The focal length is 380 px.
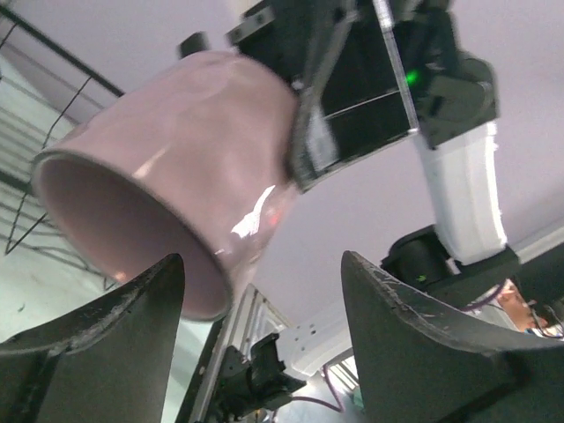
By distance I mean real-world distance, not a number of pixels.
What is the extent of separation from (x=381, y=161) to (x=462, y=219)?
1.233 ft

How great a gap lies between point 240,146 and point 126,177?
0.040m

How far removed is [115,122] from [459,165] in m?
0.307

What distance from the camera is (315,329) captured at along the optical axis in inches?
20.79

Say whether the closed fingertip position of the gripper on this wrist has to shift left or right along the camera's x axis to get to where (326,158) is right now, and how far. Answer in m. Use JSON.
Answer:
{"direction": "right", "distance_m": 0.026}

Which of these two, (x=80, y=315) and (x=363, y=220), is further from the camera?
(x=363, y=220)

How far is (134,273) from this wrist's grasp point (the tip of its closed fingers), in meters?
0.057

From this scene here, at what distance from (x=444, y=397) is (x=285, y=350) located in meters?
0.505

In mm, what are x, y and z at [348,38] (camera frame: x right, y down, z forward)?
(30, -80, 175)

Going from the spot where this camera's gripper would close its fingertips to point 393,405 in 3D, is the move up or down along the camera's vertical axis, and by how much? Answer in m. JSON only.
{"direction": "down", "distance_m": 0.027}

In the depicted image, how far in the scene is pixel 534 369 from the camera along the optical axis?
0.155 feet

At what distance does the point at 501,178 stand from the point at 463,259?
0.426m

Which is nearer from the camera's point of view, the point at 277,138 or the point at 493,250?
the point at 277,138

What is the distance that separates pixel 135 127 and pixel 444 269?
0.413 metres

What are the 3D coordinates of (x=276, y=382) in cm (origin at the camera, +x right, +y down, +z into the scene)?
(-0.9, 24.1, 53.0)

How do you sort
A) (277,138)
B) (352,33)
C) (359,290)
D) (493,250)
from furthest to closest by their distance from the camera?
(493,250) > (352,33) > (277,138) > (359,290)

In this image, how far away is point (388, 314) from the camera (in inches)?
3.58

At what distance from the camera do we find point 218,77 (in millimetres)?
141

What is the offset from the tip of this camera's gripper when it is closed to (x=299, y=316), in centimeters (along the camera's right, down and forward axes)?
(4.9, 23.7, 77.1)

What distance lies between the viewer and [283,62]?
0.230 metres

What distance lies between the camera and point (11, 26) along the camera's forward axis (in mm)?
687

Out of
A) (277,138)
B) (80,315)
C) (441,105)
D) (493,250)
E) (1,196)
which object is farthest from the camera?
(1,196)

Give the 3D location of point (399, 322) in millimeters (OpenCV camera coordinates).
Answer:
(26, 24, 84)

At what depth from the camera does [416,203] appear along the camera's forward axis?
77.6cm

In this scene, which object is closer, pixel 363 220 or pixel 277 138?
pixel 277 138

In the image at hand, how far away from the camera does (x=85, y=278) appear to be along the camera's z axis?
531 millimetres

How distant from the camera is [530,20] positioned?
647 mm
